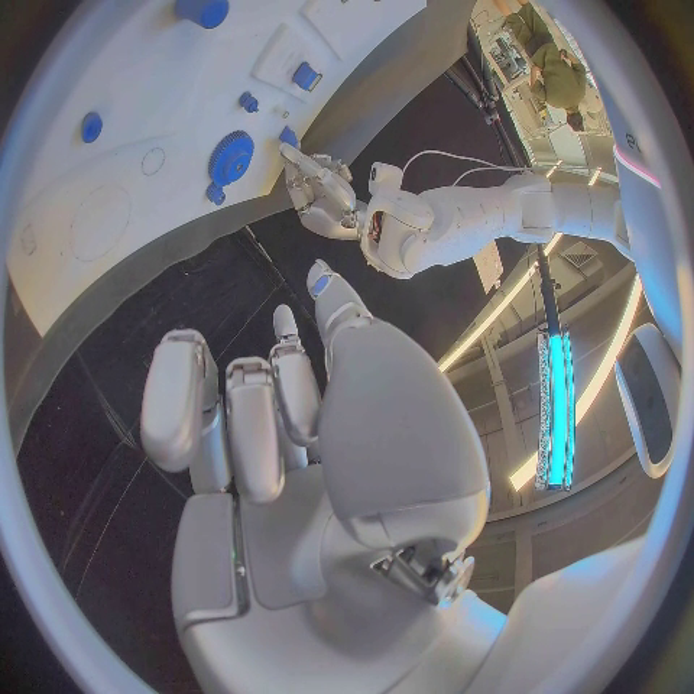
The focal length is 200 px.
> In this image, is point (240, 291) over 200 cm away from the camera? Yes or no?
No
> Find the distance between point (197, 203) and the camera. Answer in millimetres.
Around 190 mm
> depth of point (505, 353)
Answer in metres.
Around 2.431 m
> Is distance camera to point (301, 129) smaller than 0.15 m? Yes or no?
No
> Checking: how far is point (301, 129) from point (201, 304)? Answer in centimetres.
Around 72.1 cm
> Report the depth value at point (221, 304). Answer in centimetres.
Around 78.6 cm
